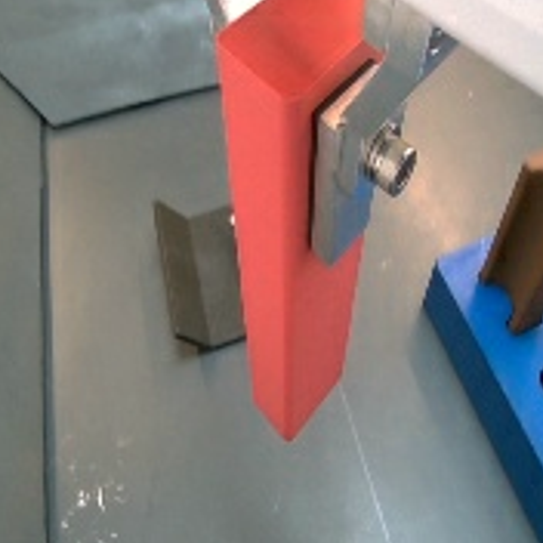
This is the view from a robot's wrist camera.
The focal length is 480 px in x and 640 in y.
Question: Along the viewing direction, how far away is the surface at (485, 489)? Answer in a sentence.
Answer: The range from the camera to the surface at (485, 489) is 368 mm.

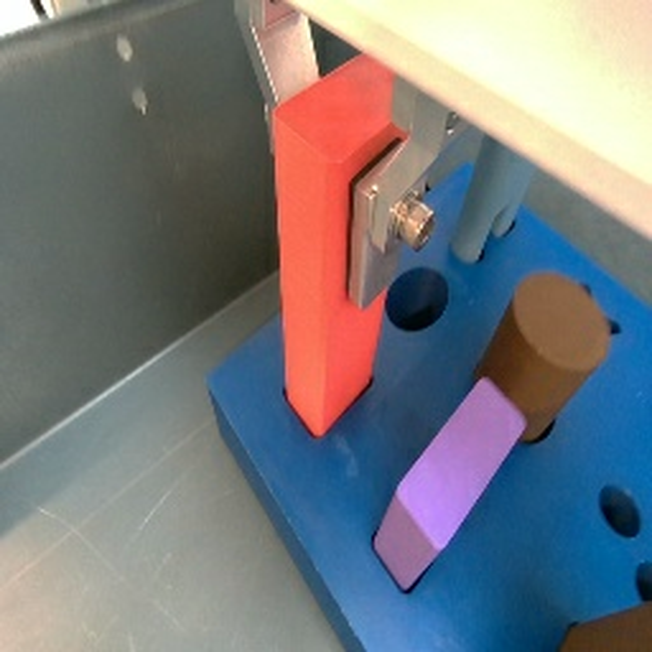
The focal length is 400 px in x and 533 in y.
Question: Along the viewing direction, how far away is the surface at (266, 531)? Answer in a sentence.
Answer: The range from the camera to the surface at (266, 531) is 218 mm.

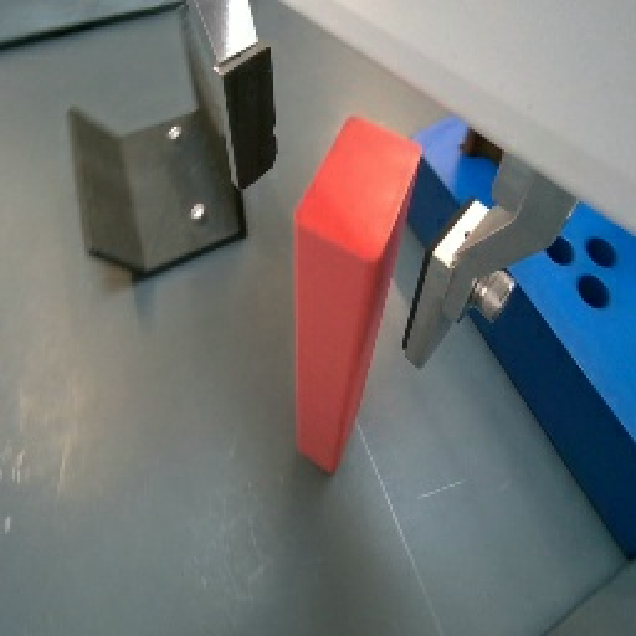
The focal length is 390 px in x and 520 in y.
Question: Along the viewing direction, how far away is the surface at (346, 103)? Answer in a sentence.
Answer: The range from the camera to the surface at (346, 103) is 368 mm.

